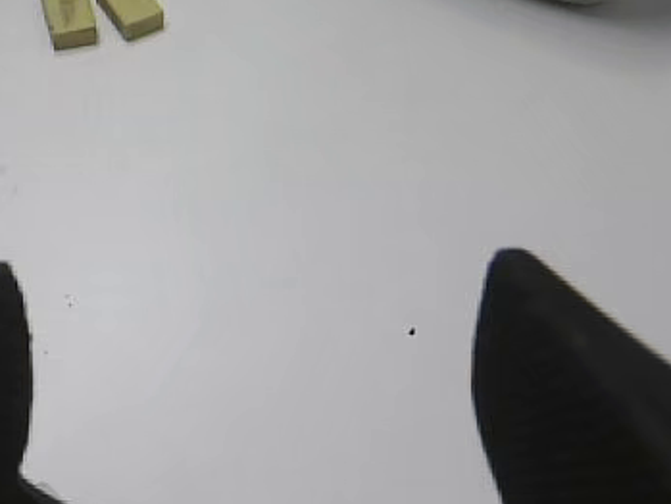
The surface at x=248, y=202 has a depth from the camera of 15.9 inches.
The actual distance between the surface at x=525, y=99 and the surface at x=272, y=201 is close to 5.6 inches.
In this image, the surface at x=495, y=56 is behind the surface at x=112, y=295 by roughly 4.0 inches.
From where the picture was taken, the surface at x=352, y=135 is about 17.0 inches away.
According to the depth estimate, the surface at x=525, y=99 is 18.1 inches from the camera.
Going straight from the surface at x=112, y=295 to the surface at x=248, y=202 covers 2.8 inches.
